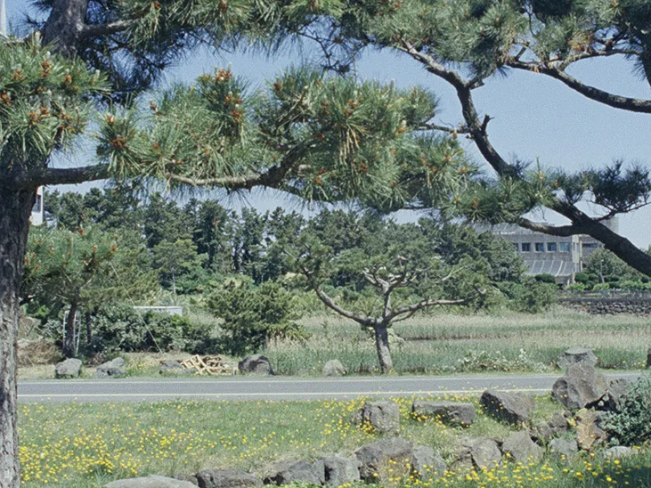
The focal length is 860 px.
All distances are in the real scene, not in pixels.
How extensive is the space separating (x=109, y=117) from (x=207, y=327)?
2168cm

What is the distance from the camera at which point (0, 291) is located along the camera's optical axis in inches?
181

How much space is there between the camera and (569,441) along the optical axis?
11771 mm

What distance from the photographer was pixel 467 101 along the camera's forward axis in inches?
310

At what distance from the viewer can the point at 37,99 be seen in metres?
3.97

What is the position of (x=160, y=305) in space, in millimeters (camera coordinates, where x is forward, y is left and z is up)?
(30418, 5663, -2129)

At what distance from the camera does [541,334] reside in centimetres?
2582

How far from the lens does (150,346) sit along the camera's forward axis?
79.7 ft

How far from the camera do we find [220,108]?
4.04 meters

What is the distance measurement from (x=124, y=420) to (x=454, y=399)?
17.1 ft

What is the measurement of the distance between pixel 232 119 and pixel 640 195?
487 cm

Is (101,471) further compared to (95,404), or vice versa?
(95,404)

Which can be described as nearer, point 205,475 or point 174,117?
point 174,117

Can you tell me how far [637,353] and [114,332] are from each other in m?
13.9

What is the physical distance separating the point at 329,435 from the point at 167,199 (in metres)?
8.50

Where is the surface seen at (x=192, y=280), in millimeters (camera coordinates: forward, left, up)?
(45069, 6783, -1886)

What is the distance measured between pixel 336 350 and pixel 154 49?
1811 cm

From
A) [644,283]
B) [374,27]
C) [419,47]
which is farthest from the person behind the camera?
[644,283]

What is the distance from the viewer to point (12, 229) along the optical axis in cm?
465

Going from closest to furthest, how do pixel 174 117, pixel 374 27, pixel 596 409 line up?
1. pixel 174 117
2. pixel 374 27
3. pixel 596 409

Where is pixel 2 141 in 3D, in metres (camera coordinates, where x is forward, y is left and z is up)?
(3.86, 1.40, 0.45)

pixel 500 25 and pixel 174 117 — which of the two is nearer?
pixel 174 117

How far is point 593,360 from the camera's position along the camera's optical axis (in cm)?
1955
